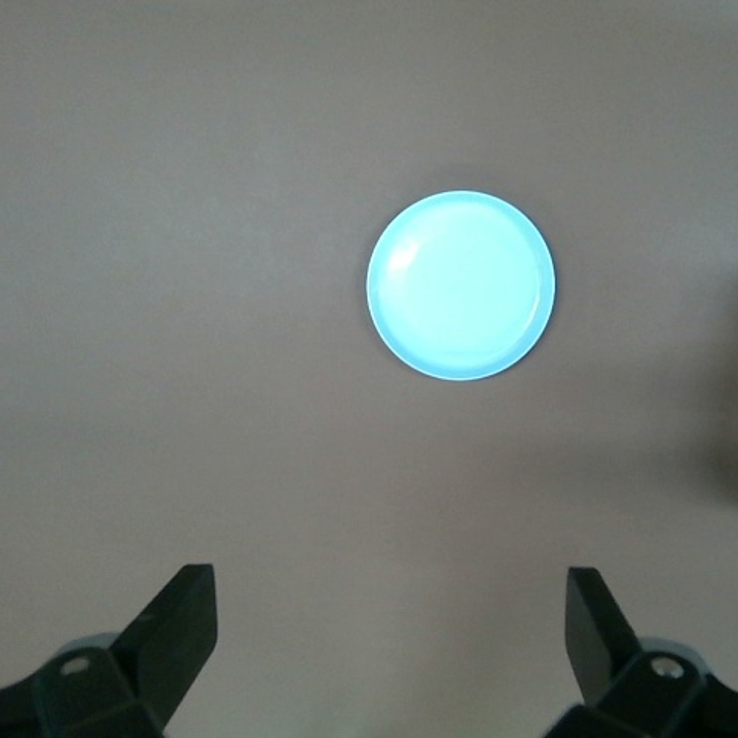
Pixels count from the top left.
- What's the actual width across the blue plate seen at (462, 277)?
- About 18.5 centimeters, judging by the image.
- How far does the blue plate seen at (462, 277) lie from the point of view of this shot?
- Close to 60.0 centimeters.
